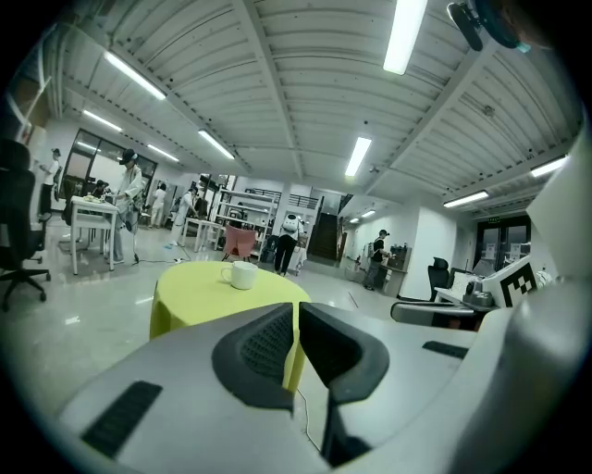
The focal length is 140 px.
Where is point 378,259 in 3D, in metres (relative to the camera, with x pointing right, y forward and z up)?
(2.281, 3.502, -0.661)

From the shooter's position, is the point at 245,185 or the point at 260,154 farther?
the point at 245,185

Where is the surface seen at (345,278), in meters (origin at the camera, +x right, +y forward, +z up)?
(1.621, 4.335, -1.392)

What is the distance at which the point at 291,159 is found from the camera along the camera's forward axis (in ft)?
12.454

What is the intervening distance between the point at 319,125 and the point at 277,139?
3.780 feet

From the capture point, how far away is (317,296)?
8.219 ft

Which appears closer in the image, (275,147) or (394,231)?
(275,147)

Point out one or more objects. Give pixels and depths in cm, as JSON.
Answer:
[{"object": "cup", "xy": [242, 274], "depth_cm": 51.4}]

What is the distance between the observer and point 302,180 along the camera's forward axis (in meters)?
4.663

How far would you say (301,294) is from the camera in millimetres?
624

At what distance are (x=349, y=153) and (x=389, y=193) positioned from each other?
93.30 inches

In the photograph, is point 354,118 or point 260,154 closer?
point 354,118

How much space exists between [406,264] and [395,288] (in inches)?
28.58

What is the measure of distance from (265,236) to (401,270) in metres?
4.132

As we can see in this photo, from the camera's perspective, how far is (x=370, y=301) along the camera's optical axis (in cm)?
273.4

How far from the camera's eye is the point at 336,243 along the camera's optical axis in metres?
4.829

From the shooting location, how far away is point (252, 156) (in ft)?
13.141

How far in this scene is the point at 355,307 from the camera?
2.311 m
